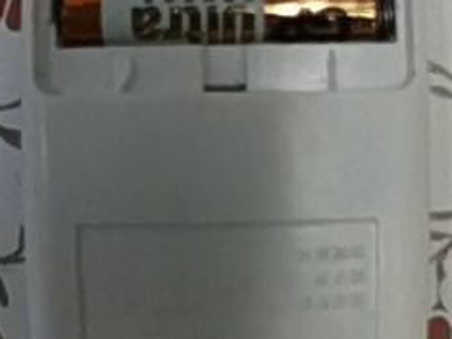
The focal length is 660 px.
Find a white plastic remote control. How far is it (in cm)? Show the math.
Pixel: (227, 297)
Endpoints: (29, 221), (426, 221)
Size in the image = 426 - 29 = 397 px
Actual size: about 5.2 cm
Distance = focal length * actual size / size in the image = 660 * 5.2 / 397 = 8.6 cm
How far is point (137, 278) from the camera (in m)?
0.080
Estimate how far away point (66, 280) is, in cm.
8.0
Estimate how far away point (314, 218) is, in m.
0.081
